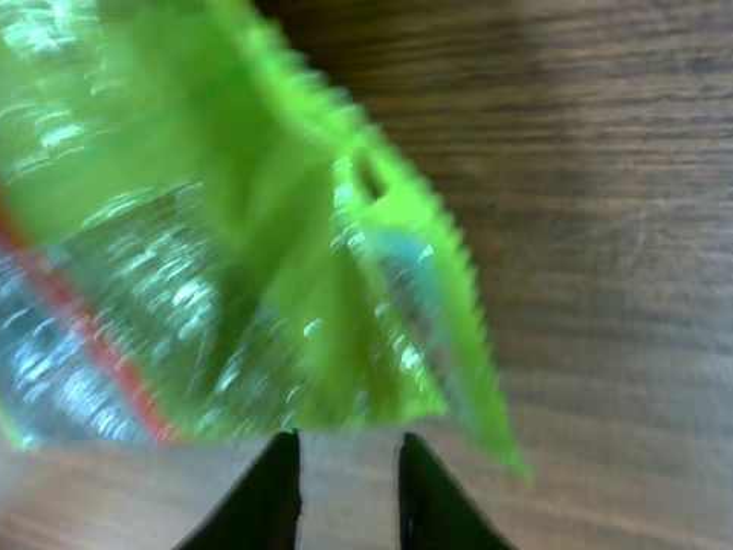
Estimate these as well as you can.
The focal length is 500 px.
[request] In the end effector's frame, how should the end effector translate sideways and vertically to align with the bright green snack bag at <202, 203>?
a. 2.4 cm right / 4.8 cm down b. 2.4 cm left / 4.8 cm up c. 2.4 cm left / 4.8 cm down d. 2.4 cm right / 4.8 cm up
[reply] b.
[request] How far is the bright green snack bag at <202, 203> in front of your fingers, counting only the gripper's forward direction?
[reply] 0.7 cm
